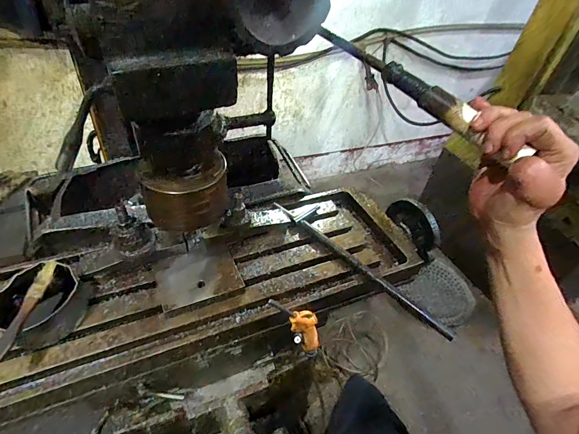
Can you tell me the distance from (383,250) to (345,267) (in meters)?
0.132

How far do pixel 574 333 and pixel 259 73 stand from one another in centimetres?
153.5

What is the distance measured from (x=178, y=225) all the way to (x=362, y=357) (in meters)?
1.117

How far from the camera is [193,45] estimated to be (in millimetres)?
322

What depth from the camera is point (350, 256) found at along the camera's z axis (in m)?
0.614

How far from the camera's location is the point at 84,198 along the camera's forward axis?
0.744 m

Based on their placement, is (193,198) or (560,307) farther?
(193,198)

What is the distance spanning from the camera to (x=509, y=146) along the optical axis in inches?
11.74

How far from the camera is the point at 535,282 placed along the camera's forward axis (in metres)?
0.337

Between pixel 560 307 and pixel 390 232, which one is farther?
pixel 390 232

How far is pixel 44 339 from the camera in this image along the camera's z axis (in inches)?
17.60

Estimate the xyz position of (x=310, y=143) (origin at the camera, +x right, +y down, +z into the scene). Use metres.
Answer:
(0.119, -0.435, 2.041)

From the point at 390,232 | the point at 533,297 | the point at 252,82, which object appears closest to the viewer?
the point at 533,297

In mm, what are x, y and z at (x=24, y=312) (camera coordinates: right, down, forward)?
(-351, 127, 432)

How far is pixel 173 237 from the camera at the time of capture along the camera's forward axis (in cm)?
56.9

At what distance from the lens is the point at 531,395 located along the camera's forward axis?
1.195 feet

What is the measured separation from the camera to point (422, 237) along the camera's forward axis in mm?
766

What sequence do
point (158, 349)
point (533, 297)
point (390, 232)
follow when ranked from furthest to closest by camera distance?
1. point (390, 232)
2. point (158, 349)
3. point (533, 297)

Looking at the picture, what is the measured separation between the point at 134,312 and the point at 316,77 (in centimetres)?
159.0

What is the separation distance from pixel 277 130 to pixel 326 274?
141.8 cm

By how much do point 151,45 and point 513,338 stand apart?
0.455 m

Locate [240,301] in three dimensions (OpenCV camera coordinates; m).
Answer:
(-0.079, 0.134, 0.540)
